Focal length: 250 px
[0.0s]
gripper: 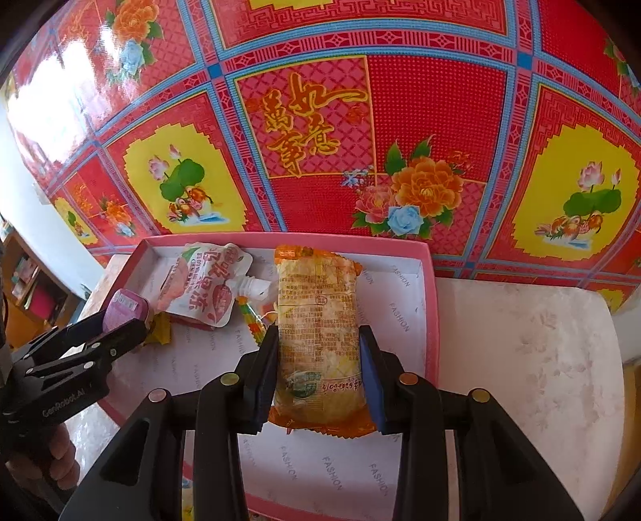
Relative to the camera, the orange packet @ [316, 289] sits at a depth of 12.3 cm.
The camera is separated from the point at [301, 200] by 15.1 cm.
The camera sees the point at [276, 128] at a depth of 11.2 cm.
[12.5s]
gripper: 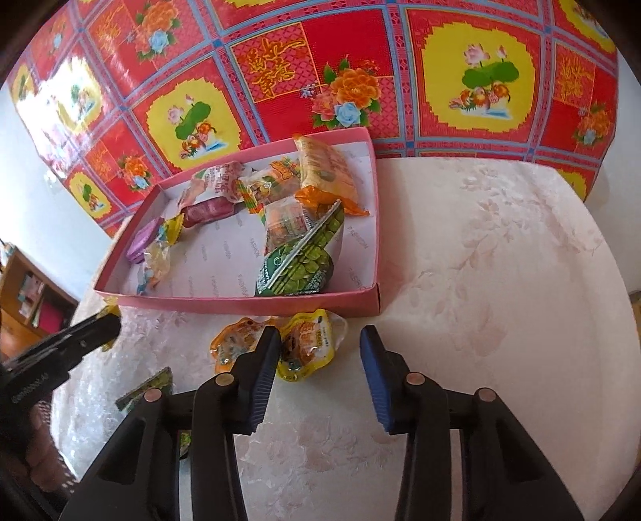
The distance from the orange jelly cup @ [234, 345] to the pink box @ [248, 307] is 2.3 cm.
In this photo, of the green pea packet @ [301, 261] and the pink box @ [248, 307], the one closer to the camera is the green pea packet.
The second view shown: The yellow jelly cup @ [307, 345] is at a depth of 11.0 cm.
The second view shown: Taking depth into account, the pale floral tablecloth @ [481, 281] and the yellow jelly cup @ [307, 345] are 10.7 cm apart.
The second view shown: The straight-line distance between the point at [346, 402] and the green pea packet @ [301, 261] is 7.3 cm.
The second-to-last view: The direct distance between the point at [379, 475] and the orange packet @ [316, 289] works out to 11.2 cm.
